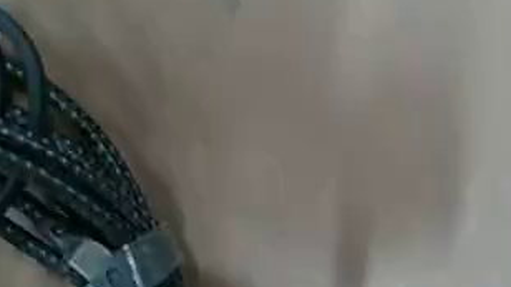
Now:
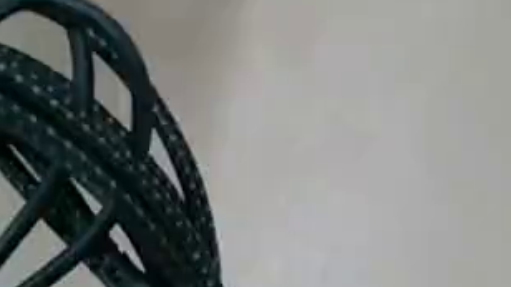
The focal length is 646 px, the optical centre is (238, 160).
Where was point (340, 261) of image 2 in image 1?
out of view
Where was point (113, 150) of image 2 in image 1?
moved
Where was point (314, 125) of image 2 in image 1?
out of view
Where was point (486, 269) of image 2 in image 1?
out of view
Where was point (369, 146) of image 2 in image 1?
out of view
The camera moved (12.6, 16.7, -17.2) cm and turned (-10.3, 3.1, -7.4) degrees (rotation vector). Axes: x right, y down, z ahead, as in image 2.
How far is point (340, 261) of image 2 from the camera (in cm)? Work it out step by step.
Match in image 1: out of view, so can't triangulate
Depth by eye ≈ 42.1 cm
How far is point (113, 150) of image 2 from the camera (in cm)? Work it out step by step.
Match in image 1: it moved, so can't triangulate
Depth by eye ≈ 14.2 cm
